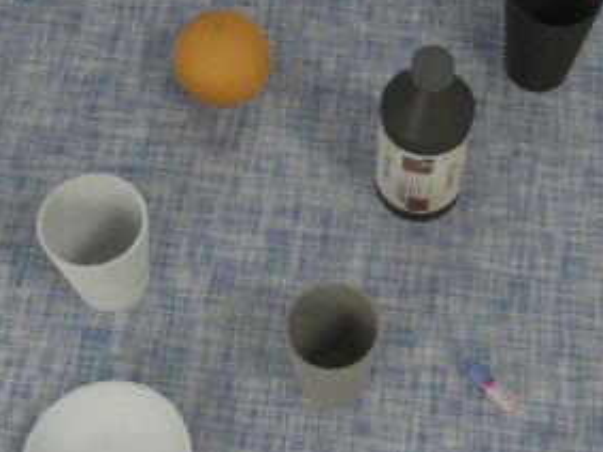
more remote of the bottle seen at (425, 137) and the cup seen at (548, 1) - the cup
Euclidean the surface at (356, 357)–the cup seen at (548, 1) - 34.2 centimetres
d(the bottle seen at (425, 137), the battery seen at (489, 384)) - 18.4 centimetres
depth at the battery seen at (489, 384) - 86.3 centimetres
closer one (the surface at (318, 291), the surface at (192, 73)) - the surface at (318, 291)
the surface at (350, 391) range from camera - 83.5 centimetres
